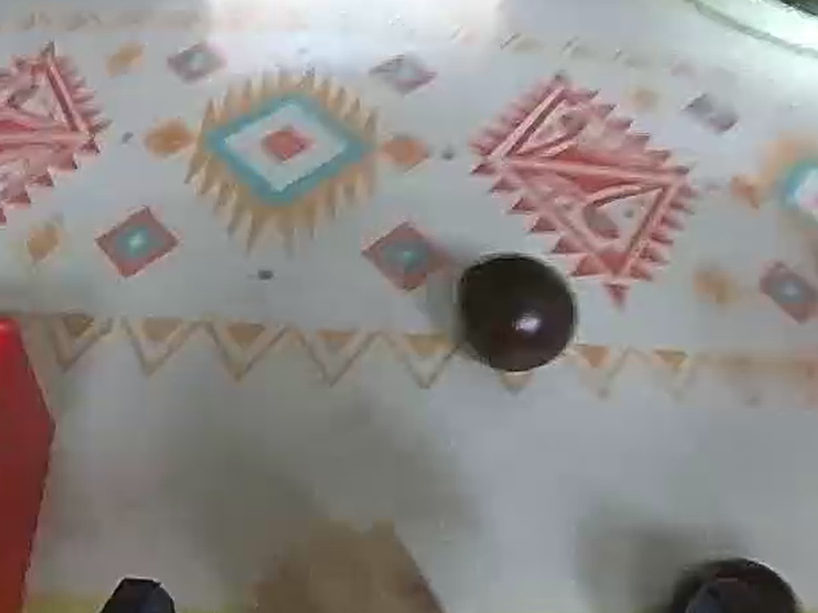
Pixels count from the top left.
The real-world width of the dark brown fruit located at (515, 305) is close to 1.0 inches.
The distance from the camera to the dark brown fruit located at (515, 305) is 7.1 inches.
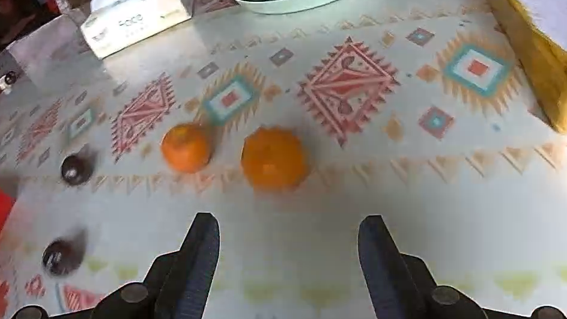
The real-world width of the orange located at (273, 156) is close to 1.4 inches.
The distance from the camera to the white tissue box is 15.9 inches.
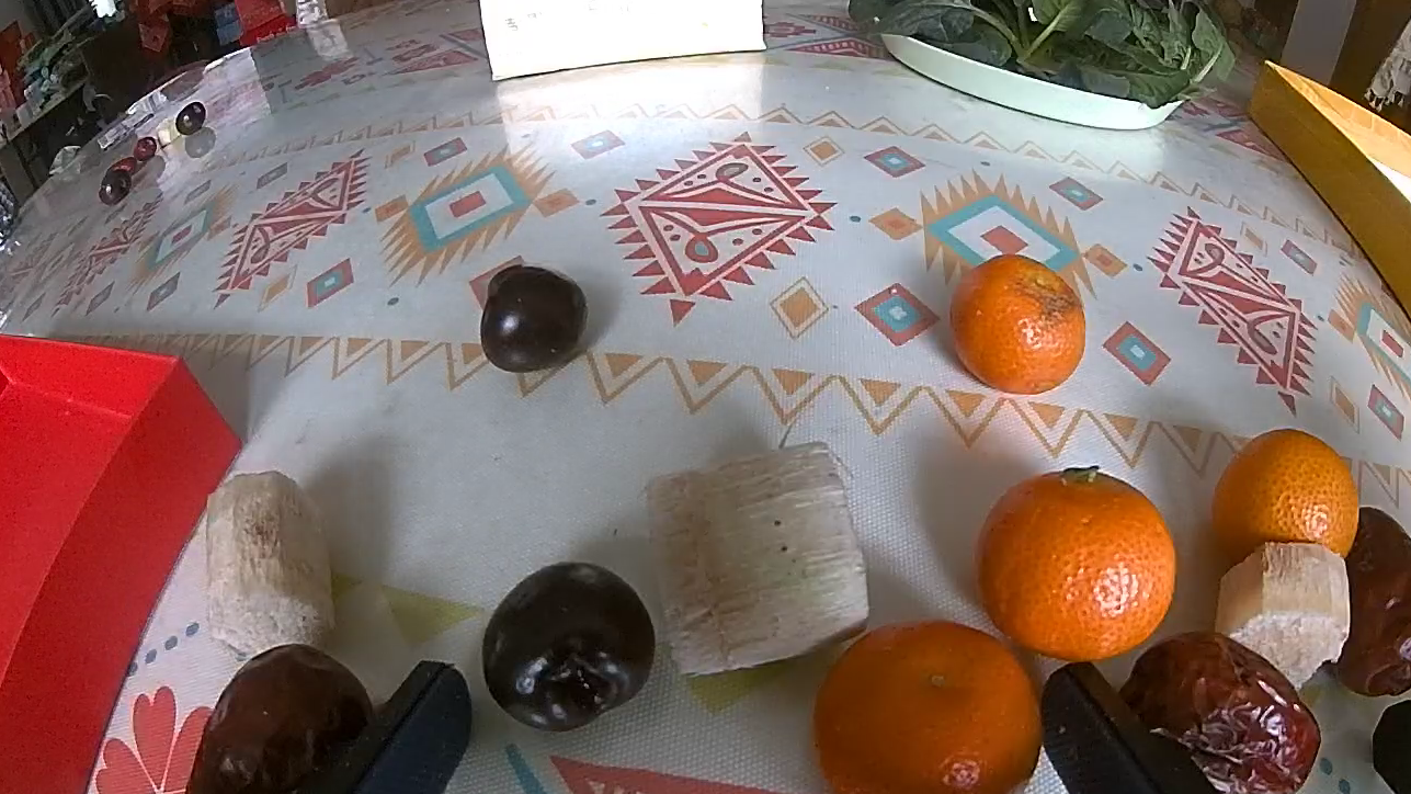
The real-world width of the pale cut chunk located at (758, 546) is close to 1.1 inches.
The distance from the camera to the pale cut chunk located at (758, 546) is 3.8 inches.
